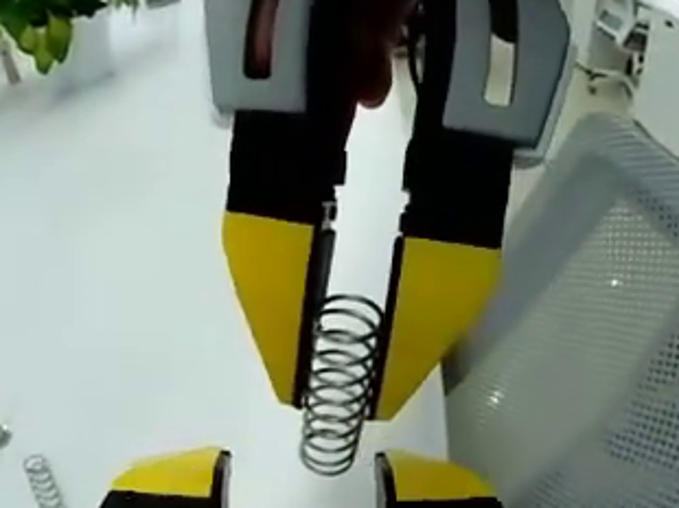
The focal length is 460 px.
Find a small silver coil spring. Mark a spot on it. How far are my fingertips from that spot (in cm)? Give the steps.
Where the fingertips would meet: at (322, 458), depth ≈ 11.6 cm
Small silver coil spring: at (338, 386), depth ≈ 10.5 cm
Forward = object depth - fingertip depth = 10.5 - 11.6 = -1.1 cm
Right of the fingertips ≈ 0.3 cm
Down from the fingertips ≈ -2.5 cm
Distance = sqrt(forward^2 + right^2 + down^2) = sqrt((-1.1)^2 + 0.3^2 + (-2.5)^2) = 2.7 cm
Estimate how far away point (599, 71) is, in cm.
258.2
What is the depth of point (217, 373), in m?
0.27
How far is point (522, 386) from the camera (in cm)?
24.1
